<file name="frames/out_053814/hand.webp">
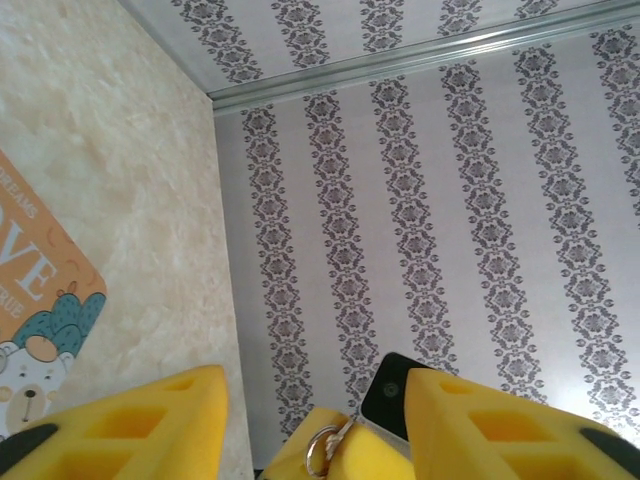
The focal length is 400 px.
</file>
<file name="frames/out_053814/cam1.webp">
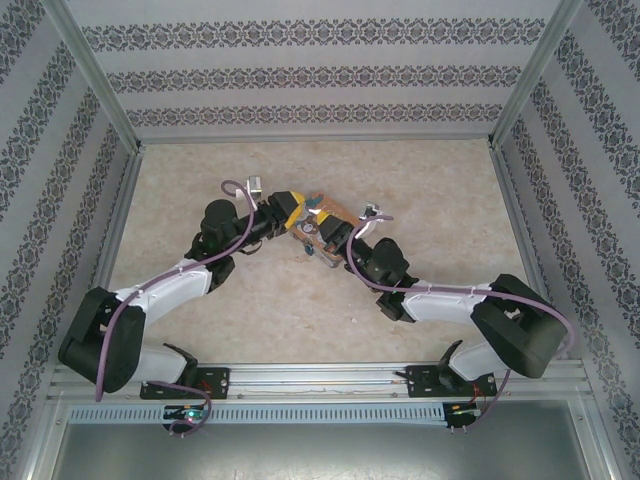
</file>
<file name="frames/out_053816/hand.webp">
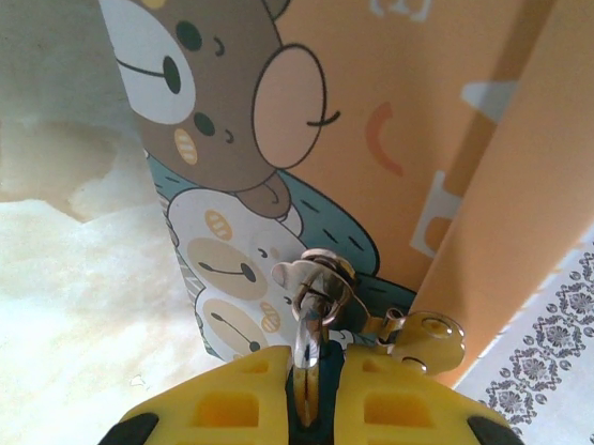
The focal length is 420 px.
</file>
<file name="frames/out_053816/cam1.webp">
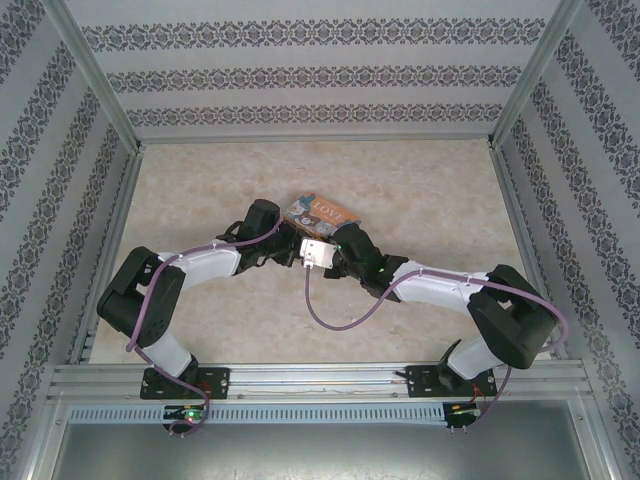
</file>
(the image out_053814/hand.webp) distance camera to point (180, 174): 58.2 centimetres
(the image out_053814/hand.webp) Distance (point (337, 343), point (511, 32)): 66.1 centimetres
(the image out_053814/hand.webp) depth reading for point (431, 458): 7.6 centimetres
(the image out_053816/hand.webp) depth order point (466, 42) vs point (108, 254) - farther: point (108, 254)
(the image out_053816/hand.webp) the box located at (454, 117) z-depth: 5.4 centimetres
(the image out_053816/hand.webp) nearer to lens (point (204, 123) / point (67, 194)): point (204, 123)
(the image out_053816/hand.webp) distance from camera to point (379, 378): 7.6 centimetres
